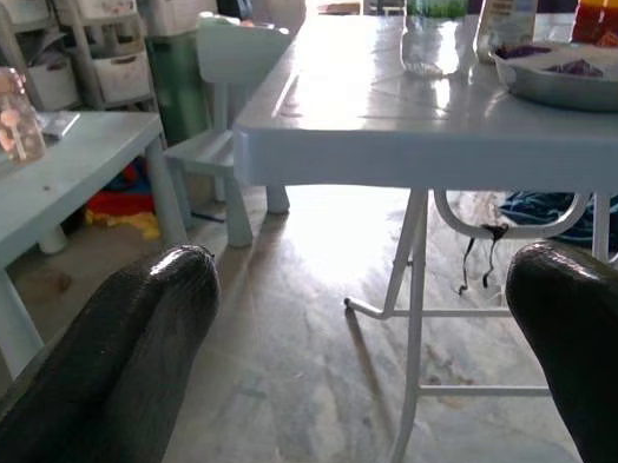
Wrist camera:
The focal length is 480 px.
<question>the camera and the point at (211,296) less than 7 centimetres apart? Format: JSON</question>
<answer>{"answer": false}</answer>
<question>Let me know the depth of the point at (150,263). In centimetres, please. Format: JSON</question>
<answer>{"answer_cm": 8.3}</answer>
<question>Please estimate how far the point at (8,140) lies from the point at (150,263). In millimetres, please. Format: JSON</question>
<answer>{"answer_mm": 1158}</answer>
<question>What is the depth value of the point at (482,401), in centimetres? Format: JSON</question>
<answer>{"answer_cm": 101.7}</answer>
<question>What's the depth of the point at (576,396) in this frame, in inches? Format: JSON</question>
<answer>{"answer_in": 3.1}</answer>
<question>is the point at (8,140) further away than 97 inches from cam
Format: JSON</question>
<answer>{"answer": false}</answer>
